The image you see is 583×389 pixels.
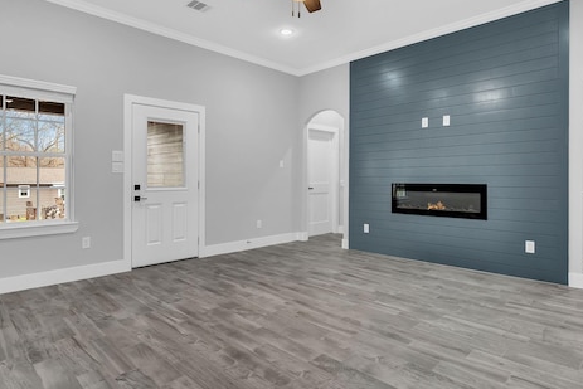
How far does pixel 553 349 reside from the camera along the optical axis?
247cm

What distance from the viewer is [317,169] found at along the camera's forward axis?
298 inches

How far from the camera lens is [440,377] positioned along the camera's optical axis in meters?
2.15

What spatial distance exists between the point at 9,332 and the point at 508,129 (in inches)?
207

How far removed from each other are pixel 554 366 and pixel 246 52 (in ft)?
17.4

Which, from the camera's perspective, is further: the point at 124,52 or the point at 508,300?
the point at 124,52

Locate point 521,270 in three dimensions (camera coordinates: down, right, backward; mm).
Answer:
(869, 2686, -4133)

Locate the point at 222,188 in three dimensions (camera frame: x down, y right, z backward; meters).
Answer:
(-0.11, -1.07, -5.55)

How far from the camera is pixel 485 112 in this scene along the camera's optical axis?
4.33m

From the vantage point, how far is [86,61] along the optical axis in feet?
13.5

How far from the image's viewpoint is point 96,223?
4285 mm

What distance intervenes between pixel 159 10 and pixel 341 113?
310 centimetres

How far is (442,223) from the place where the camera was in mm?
4788

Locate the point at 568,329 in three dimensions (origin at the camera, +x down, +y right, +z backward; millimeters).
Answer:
(1042, 2161, -2784)

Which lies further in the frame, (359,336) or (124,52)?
(124,52)

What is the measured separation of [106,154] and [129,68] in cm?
114

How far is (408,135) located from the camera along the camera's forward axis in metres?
5.08

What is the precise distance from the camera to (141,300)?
3.52 m

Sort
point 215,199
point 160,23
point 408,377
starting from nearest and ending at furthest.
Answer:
point 408,377 < point 160,23 < point 215,199

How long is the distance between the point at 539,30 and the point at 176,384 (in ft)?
16.0

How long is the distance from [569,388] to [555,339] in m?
0.71

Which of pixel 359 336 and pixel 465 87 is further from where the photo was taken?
pixel 465 87

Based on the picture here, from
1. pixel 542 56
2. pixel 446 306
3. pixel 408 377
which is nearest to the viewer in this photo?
pixel 408 377
